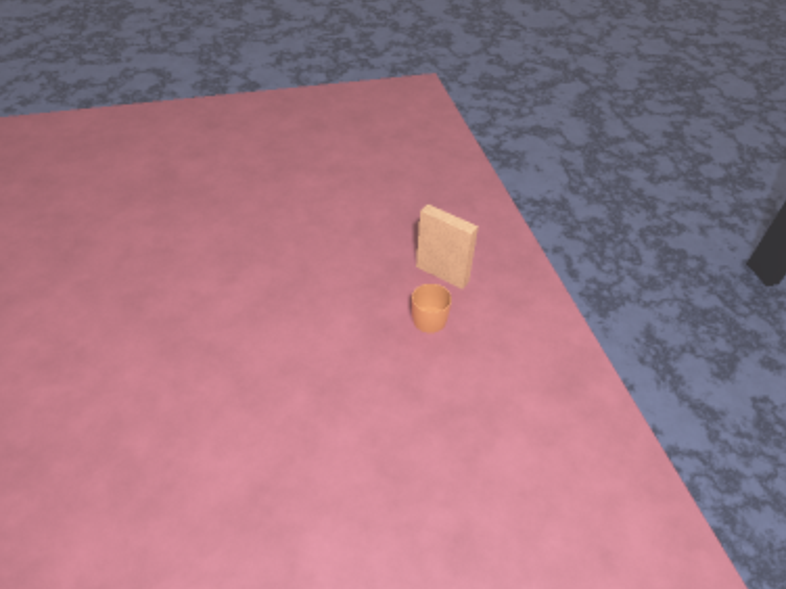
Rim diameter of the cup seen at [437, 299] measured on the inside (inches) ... 2.1
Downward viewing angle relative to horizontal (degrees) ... 46
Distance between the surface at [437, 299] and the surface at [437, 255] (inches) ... 2.8
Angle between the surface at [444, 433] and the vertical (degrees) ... 90
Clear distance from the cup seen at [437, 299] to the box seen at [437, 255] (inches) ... 2.2
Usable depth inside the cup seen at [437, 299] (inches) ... 1.8
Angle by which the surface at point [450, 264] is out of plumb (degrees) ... 0
